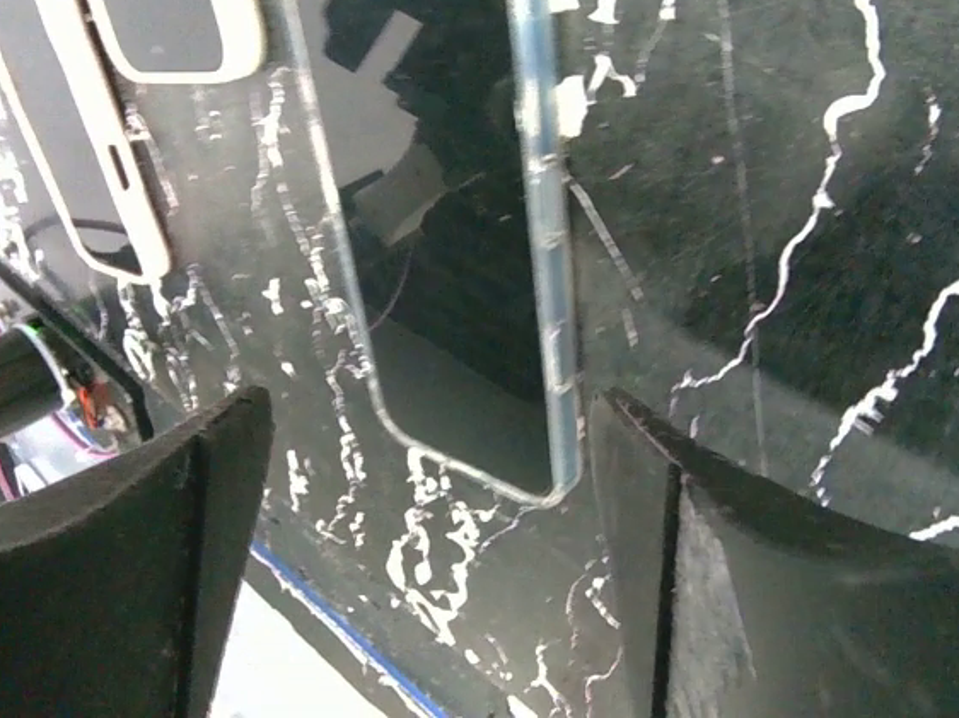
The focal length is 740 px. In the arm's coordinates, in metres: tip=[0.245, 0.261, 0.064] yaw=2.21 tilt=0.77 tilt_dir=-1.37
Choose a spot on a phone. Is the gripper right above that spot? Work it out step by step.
Phone: pixel (413, 0)
Where the gripper would land: (557, 311)
Offset right in the picture ~ -0.044 m
Offset up in the picture ~ 0.065 m
Picture right, in the arm's axes = (cos(yaw), sin(yaw)) = (cos(2.21), sin(2.21)) = (-0.597, 0.803)
Picture up, in the arm's axes = (-sin(yaw), cos(yaw)) = (-0.803, -0.597)
Move = offset right * picture right + offset up * picture up = -0.044 * (-0.597, 0.803) + 0.065 * (-0.803, -0.597) = (-0.026, -0.074) m
New position = tip + move = (0.245, 0.261) + (-0.026, -0.074) = (0.219, 0.187) m
Length of the move = sqrt((-0.026)**2 + (-0.074)**2) = 0.078 m
Lined up (within 0.02 m)? 0.078 >= 0.02, so no
